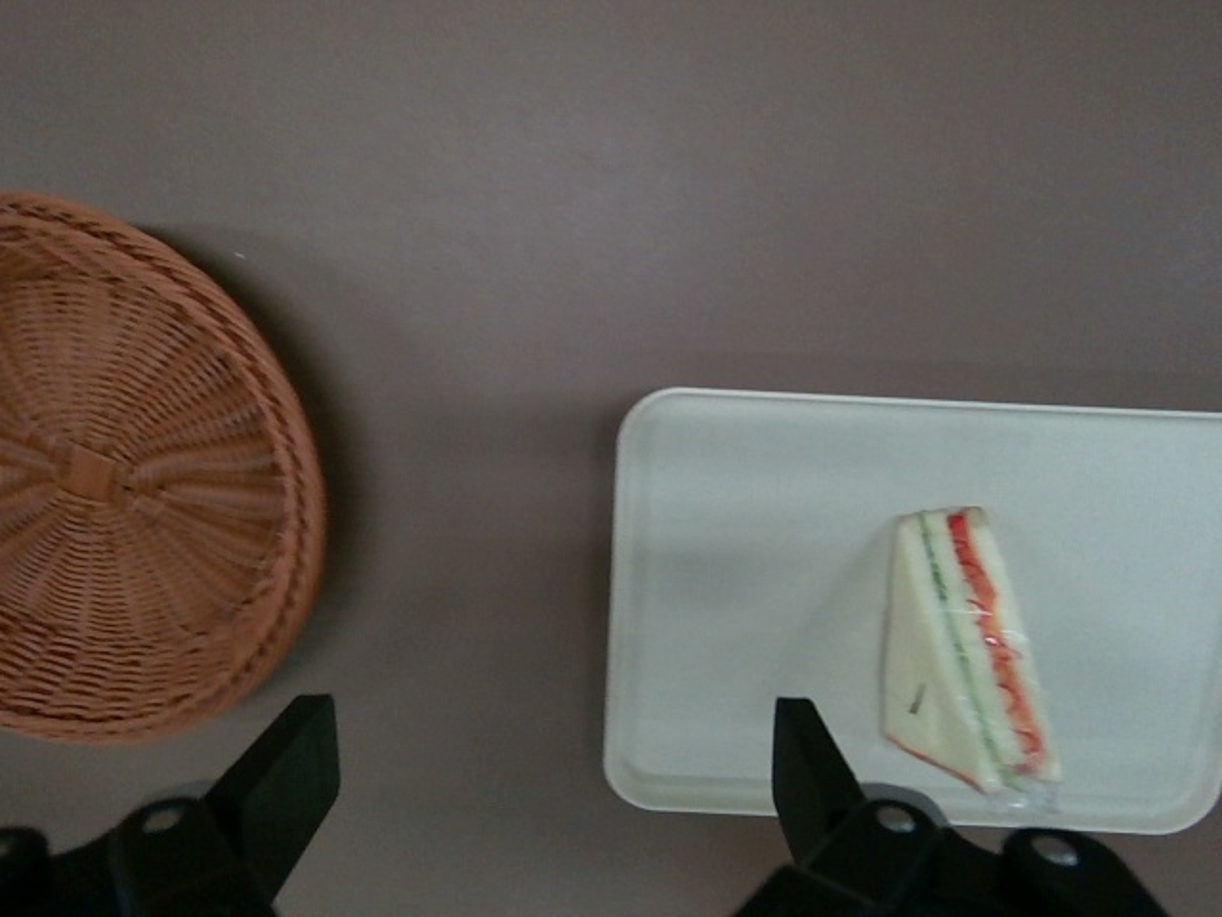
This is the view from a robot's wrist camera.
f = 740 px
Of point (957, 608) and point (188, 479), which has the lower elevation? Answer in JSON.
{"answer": "point (188, 479)"}
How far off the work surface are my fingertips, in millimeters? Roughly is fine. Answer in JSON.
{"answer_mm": 266}
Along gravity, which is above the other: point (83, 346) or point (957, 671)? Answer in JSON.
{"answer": "point (957, 671)"}
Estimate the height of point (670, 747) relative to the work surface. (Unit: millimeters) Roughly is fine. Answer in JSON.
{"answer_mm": 0}
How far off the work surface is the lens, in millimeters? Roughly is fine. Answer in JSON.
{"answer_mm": 414}
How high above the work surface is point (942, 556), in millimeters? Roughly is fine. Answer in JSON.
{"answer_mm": 22}
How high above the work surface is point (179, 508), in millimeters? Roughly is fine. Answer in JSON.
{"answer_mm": 15}
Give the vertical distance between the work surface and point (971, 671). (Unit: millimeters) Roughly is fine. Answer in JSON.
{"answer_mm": 71}
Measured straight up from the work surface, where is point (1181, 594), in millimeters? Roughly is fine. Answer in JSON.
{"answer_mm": 0}
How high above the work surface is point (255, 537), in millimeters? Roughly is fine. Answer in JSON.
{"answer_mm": 16}
